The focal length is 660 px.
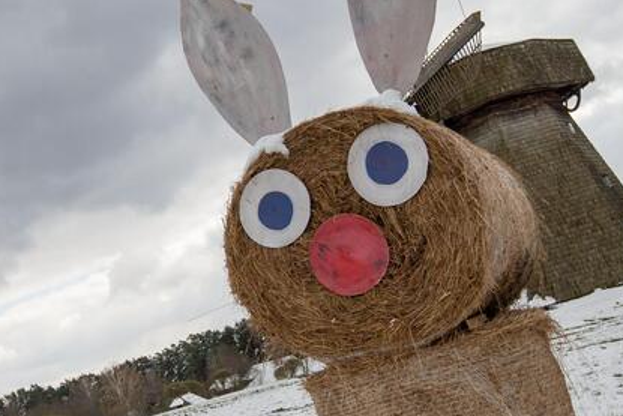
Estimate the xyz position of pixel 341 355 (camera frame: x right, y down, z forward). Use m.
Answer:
(0.16, 0.79, 3.57)

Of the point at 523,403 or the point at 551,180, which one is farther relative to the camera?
the point at 551,180

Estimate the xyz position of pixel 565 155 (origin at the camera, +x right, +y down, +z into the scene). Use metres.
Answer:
(8.84, -1.83, 24.60)

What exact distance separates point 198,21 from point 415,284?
2.07 m

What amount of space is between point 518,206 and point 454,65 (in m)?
21.8

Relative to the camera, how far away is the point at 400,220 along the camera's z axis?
3.56 m

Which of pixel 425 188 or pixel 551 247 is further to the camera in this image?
pixel 551 247

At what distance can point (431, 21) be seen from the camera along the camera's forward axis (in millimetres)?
3849

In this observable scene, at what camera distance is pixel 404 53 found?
12.6 ft

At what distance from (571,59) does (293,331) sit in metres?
24.8

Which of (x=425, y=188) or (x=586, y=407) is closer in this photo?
(x=425, y=188)

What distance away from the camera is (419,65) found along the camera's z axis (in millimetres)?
3850

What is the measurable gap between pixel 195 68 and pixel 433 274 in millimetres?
1908

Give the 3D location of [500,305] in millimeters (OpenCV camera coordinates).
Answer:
(1076, 565, 3948)

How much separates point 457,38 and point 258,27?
69.6 ft

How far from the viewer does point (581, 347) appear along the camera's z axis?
39.1 ft

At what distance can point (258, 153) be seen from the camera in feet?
12.3

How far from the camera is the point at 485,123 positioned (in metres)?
24.7

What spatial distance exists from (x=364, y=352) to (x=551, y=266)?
21127 mm

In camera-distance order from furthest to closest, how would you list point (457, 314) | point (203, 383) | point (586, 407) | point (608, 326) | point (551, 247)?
point (203, 383) > point (551, 247) > point (608, 326) > point (586, 407) > point (457, 314)

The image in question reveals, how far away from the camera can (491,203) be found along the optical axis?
3.51m

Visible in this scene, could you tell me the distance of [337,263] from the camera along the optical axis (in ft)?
11.5

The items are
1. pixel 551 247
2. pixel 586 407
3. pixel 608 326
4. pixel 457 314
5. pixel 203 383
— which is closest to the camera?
pixel 457 314
